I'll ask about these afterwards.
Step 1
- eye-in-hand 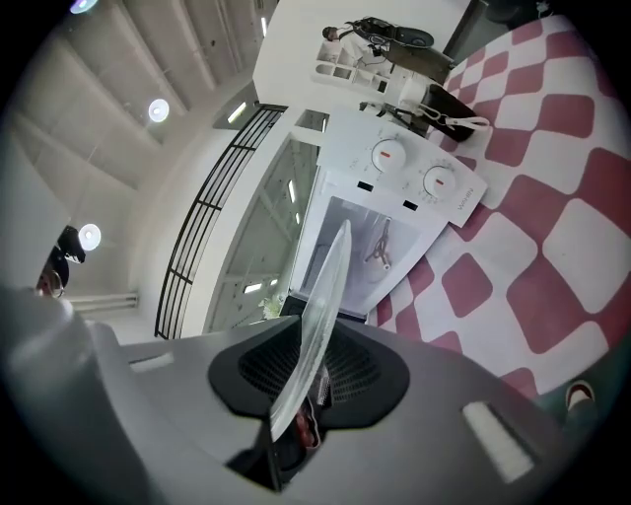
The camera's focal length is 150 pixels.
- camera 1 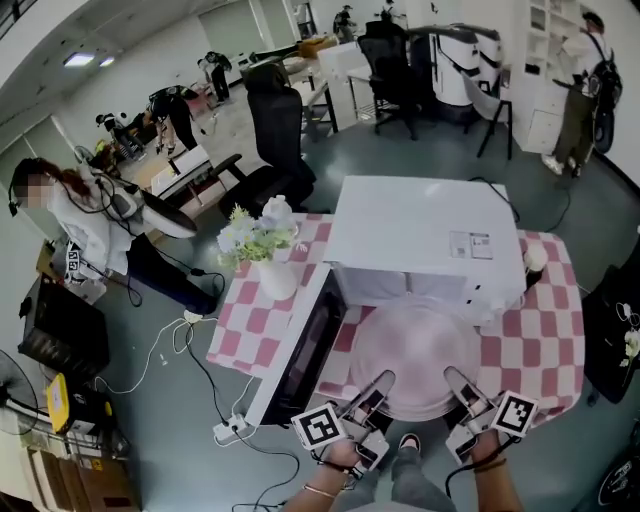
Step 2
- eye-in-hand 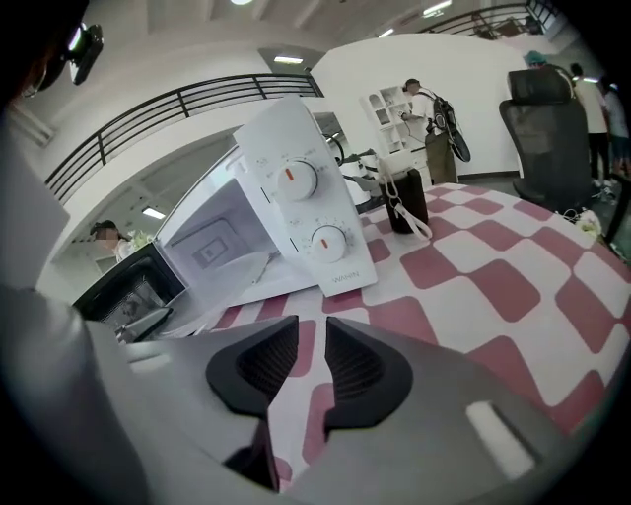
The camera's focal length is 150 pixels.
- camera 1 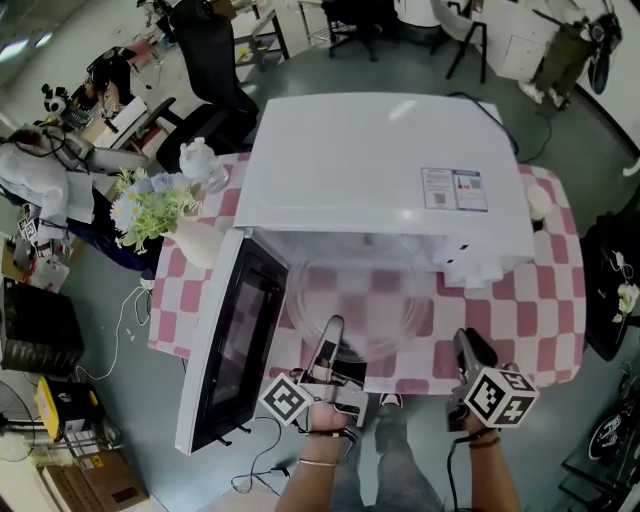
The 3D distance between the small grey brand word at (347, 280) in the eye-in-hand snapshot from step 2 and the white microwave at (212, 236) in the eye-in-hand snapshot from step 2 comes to 17.1 inches.
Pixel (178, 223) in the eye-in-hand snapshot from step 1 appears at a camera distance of 92.9 inches.
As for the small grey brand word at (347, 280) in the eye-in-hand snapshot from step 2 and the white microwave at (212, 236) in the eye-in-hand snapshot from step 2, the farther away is the white microwave.
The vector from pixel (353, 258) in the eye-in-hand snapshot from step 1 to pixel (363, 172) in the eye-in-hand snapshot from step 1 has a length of 16.1 inches.
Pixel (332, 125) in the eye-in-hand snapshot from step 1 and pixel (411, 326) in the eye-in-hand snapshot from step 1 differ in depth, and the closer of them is pixel (332, 125) in the eye-in-hand snapshot from step 1.
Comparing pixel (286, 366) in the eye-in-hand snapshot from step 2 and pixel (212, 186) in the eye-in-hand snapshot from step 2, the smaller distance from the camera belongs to pixel (286, 366) in the eye-in-hand snapshot from step 2.
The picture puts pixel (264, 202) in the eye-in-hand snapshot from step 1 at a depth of 120.2 inches.
